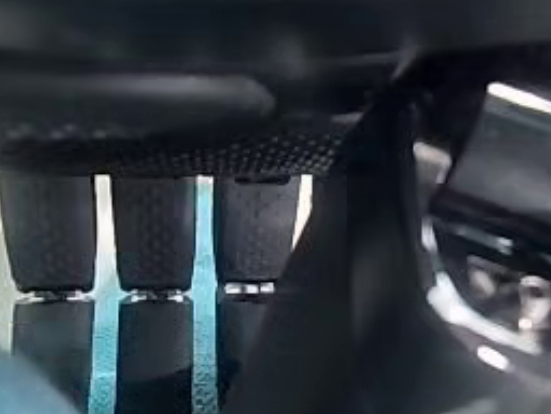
Subtracting the depth of point 311,402 from that of point 54,257 gives 2.3 in.
Measured from the camera, the closer of point 115,24 and point 289,141 is point 115,24.
Point 425,126 appears at a camera distance of 2.4 in.
In this image, the depth of point 394,313 is roughly 2.1 in.
As the crow flies, point 425,126 to point 289,141 is 0.8 in.
In this image, the depth of point 190,50 is roughly 2.3 in.
